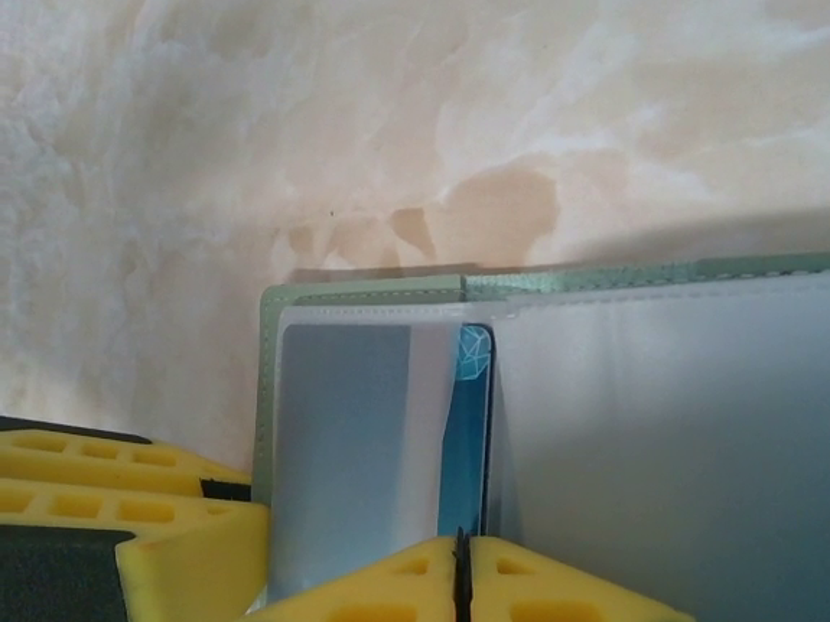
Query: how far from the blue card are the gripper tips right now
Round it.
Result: approximately 1 inch
